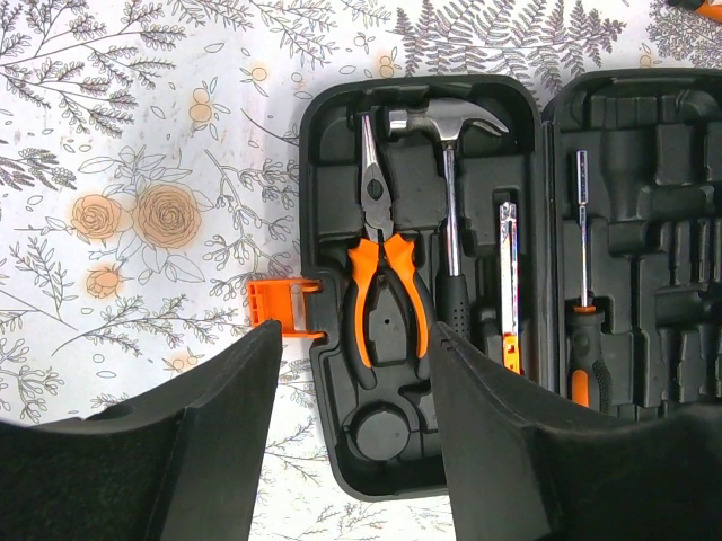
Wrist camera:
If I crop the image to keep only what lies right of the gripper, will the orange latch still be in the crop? No.
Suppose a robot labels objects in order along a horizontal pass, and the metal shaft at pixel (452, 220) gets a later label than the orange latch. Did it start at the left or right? Left.
